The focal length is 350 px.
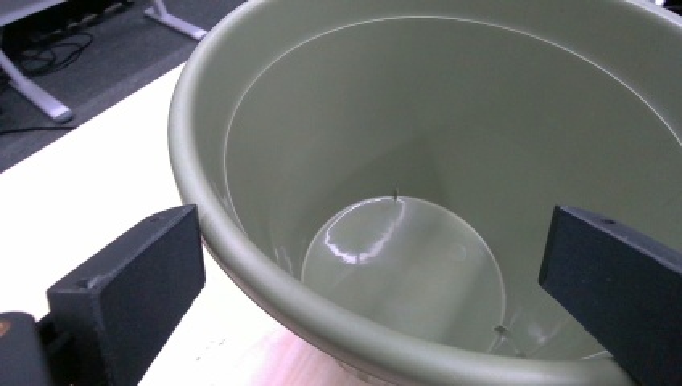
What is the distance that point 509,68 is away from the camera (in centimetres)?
19.4

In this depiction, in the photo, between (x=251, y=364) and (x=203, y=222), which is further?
(x=251, y=364)

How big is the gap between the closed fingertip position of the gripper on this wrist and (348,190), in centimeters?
10.9

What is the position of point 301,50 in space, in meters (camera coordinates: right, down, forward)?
(-0.021, -0.076, 0.187)

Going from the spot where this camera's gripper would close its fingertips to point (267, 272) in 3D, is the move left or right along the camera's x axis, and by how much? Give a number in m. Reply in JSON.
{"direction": "left", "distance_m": 0.027}

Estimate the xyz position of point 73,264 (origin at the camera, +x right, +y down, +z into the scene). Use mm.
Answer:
(-237, 63, 306)

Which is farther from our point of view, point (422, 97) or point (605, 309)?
point (422, 97)

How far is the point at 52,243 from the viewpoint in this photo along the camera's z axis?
32.0cm

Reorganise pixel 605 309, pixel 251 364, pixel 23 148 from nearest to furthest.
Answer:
pixel 605 309 < pixel 251 364 < pixel 23 148

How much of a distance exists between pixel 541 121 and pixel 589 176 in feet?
0.125

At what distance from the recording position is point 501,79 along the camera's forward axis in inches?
7.75

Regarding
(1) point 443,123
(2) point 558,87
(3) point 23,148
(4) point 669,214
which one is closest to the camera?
(4) point 669,214

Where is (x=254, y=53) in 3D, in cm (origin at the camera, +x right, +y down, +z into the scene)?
(-4.2, -6.8, 16.9)

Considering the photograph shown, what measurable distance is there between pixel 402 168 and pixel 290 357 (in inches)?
6.32

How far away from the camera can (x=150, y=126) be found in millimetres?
412

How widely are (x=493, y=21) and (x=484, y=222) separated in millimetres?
115

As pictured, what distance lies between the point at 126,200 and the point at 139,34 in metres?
1.876

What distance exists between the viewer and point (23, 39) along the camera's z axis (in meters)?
1.730

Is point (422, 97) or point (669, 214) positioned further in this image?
point (422, 97)

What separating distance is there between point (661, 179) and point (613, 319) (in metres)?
0.119

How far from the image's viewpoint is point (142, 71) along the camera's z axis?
160.8 cm

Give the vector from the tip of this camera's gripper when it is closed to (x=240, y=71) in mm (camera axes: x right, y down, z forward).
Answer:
(-57, -64, 50)

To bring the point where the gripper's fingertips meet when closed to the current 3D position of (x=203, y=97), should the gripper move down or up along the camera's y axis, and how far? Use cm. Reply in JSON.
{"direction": "up", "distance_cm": 4.4}

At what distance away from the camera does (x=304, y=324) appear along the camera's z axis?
7.6 cm

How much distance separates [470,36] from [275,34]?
0.107 metres

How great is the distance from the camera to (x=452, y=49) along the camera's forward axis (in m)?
0.199

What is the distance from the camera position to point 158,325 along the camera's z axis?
2.72 inches
